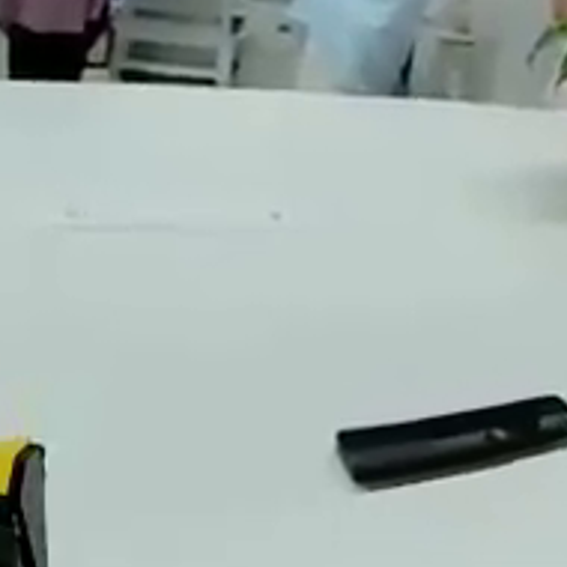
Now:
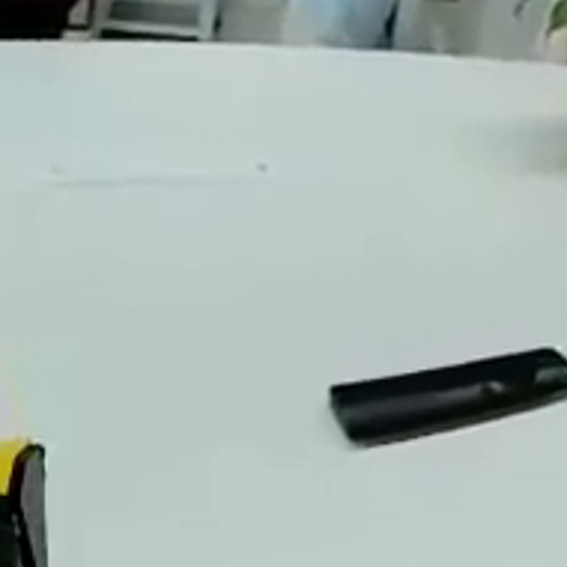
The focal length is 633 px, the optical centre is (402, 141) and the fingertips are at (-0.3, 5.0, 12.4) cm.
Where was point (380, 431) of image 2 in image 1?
[385, 475]
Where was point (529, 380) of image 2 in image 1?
[533, 427]
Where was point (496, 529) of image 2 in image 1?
out of view
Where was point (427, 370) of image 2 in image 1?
[433, 417]
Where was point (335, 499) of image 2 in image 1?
[339, 541]
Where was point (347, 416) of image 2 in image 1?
[353, 460]
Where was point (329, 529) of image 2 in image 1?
out of view
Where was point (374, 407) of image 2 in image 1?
[379, 452]
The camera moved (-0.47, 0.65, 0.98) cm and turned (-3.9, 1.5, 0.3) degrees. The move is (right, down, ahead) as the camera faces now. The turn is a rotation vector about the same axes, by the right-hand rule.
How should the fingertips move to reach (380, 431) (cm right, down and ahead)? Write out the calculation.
In image 1: (385, 475)
Lens distortion: too large to triangulate
Depth by eye ≈ 30.2 cm
Right of the camera ≈ -1.1 cm
Down from the camera ≈ 14.9 cm
From the fingertips = (right, down, depth) - fingertips = (-1.1, 14.9, 30.2) - (-0.3, 5.0, 12.4) = (-0.8, 9.9, 17.8) cm
Is that point where the fingertips would close? no
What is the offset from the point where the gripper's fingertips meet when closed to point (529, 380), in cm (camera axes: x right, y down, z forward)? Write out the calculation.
In image 1: (533, 427)
Lens distortion: too large to triangulate
Depth by eye ≈ 34.7 cm
Right of the camera ≈ 7.4 cm
Down from the camera ≈ 14.0 cm
From the fingertips = (right, down, depth) - fingertips = (7.4, 14.0, 34.7) - (-0.3, 5.0, 12.4) = (7.7, 9.0, 22.3) cm
Is that point where the fingertips would close? no
